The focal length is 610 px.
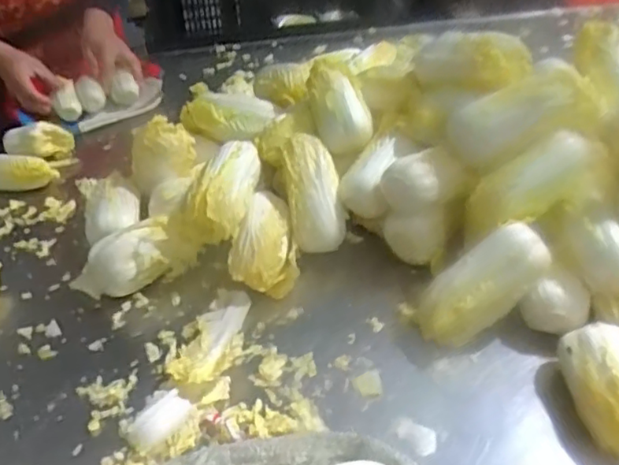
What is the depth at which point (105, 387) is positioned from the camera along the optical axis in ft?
2.087

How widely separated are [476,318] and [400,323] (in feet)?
0.285

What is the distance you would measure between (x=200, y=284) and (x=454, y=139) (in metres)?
0.351

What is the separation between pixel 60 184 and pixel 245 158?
0.347m

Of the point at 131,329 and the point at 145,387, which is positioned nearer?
the point at 145,387

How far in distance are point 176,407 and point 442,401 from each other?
0.269 metres

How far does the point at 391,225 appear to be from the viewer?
730 mm

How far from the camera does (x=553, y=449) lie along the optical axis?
21.92 inches

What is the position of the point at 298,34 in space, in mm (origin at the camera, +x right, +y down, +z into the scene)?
(-23, -436, 1336)

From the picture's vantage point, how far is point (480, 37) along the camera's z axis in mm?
712

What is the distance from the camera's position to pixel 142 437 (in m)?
0.584

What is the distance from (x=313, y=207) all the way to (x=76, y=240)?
1.101ft

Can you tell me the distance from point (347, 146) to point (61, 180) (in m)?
0.458

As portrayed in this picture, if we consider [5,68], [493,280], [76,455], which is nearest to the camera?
[76,455]

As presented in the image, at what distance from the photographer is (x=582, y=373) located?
1.880ft

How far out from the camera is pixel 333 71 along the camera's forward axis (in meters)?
0.769

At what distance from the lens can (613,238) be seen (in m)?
0.625

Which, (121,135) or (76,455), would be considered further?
(121,135)

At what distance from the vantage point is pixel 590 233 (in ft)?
2.079

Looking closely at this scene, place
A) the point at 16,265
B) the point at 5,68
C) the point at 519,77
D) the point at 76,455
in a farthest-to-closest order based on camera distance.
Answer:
the point at 5,68
the point at 16,265
the point at 519,77
the point at 76,455

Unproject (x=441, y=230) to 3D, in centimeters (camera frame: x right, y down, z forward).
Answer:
(15.6, -0.2, 71.8)

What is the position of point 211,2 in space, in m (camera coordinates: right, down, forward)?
(-0.273, -0.639, 1.691)
